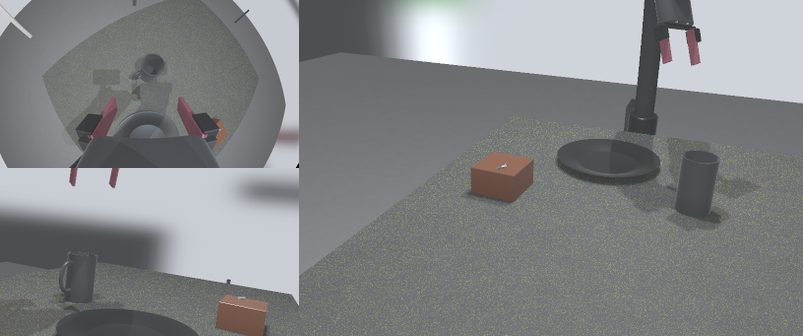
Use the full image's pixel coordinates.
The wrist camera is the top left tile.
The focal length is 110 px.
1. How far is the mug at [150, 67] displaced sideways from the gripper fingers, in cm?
Right: 1.4 cm
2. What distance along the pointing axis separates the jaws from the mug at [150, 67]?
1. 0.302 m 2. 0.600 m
1
